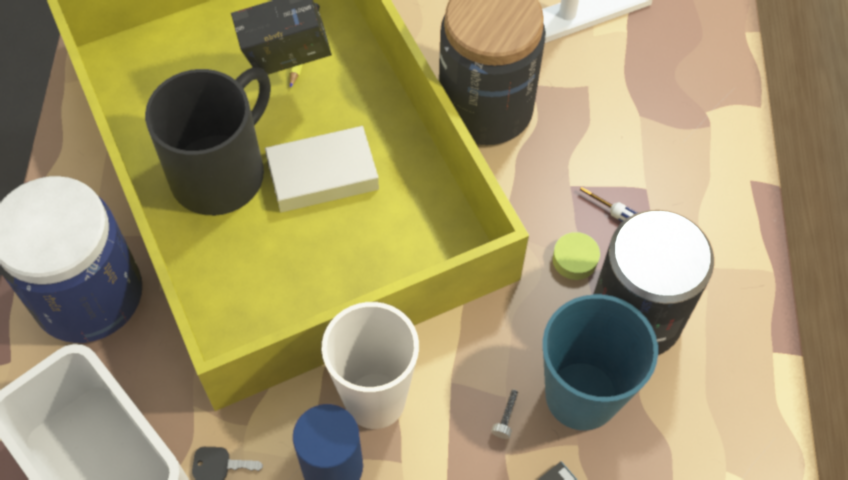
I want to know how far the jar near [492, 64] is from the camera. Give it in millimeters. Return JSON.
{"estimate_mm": 855}
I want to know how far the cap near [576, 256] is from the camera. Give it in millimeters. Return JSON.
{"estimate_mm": 891}
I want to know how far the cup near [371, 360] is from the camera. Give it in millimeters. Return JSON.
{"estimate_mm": 834}
